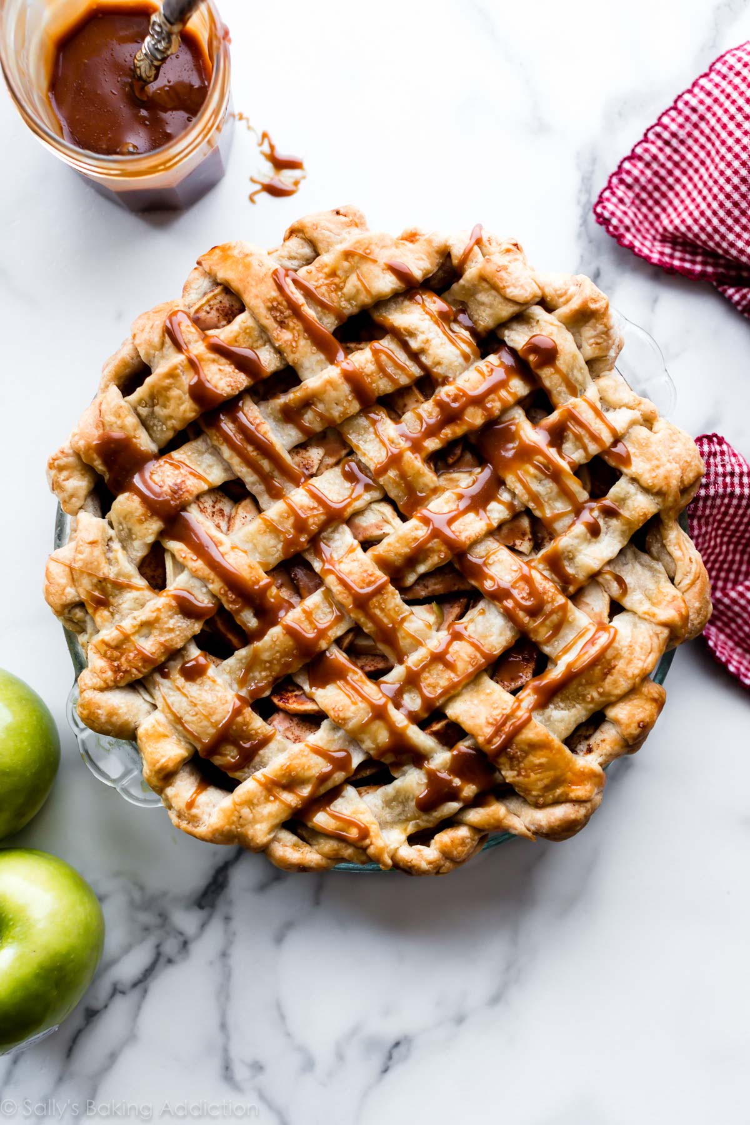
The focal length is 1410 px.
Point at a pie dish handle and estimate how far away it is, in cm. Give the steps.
Position in the image: (112, 759)
Endpoints: (67, 697), (152, 807)
Size in pixels = sqrt((152 - 67)^2 + (807 - 697)^2) = 139 px
Real size: about 5.6 cm
Distance = focal length * real size / size in pixels = 1410 * 5.6 / 139 = 56.8 cm
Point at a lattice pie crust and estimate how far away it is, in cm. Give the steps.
Position in the image: (374, 549)
Endpoints: (329, 212), (419, 873)
Size in pixels = sqrt((419 - 329)^2 + (873 - 212)^2) = 667 px
Real size: about 25.1 cm
Distance = focal length * real size / size in pixels = 1410 * 25.1 / 667 = 53.1 cm
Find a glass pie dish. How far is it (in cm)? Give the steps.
Position in the image: (127, 756)
Endpoints: (91, 770), (671, 387)
Size in pixels = sqrt((671 - 91)^2 + (770 - 387)^2) = 695 px
Real size: about 28.2 cm
Distance = focal length * real size / size in pixels = 1410 * 28.2 / 695 = 57.2 cm
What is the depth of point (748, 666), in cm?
61.2
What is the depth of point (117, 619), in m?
0.53
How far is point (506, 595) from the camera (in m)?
0.53
